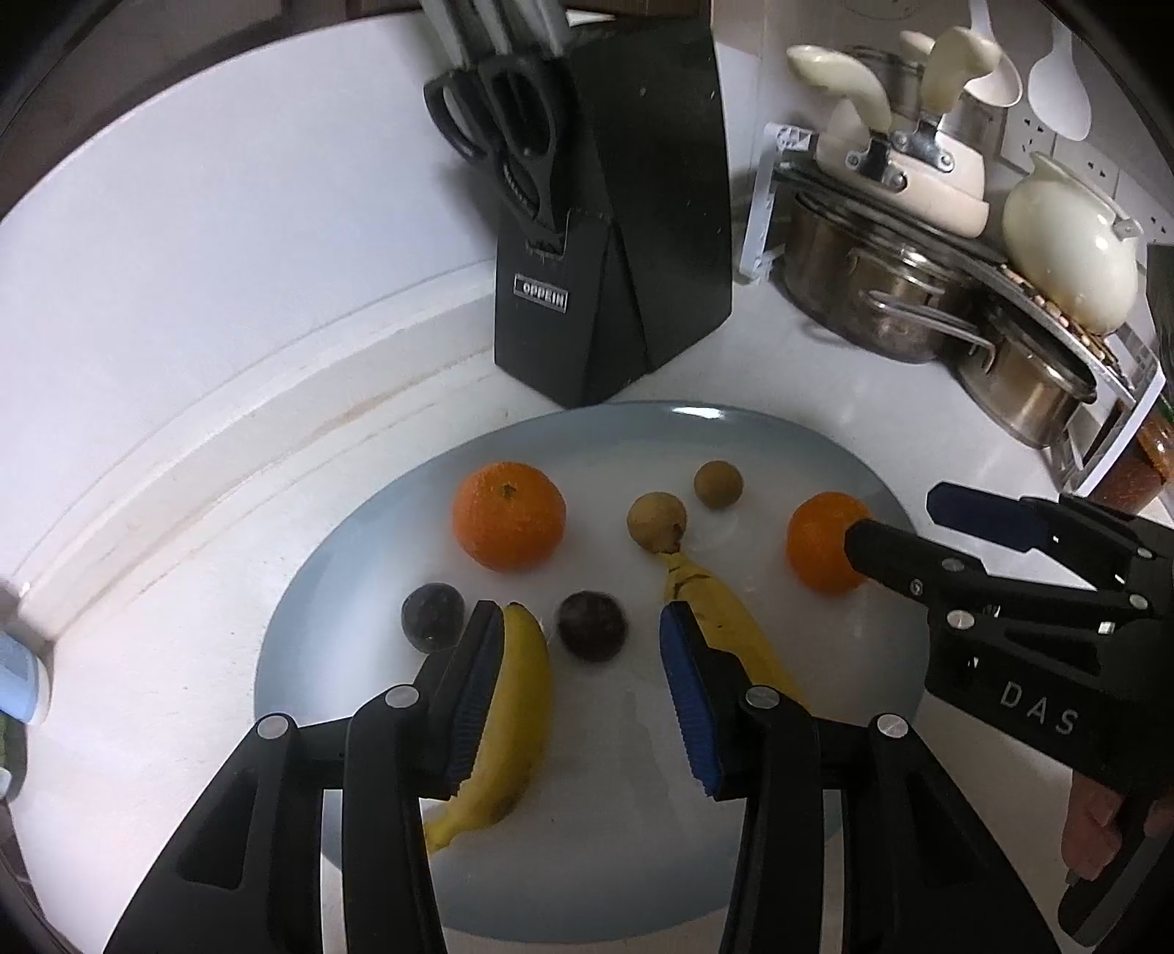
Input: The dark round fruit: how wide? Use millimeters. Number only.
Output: 26
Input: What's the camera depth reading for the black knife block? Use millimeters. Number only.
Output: 186
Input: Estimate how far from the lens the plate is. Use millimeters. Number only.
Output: 217
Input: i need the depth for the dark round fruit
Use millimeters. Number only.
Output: 160
